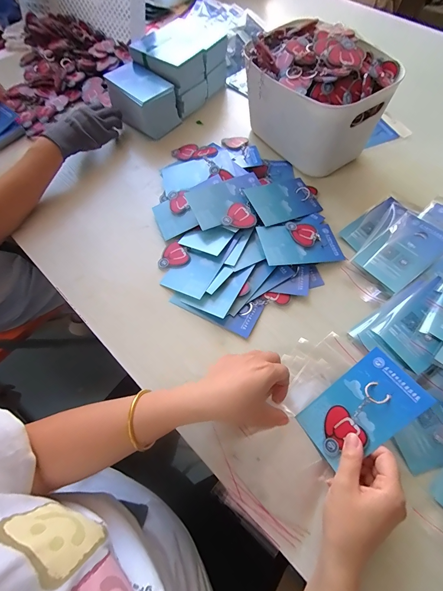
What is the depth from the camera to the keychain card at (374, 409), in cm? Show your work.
Opposite edges: (316, 449), (407, 374)
Physical size parallel to the image plane ≈ 13.7 cm
Size in pixels = √((407 − 316)² + (449 − 374)²) = 118 px
Focal length ≈ 300 px
Depth = focal length × physical size / size in pixels = 300 × 13.7 / 118 = 34.8 cm
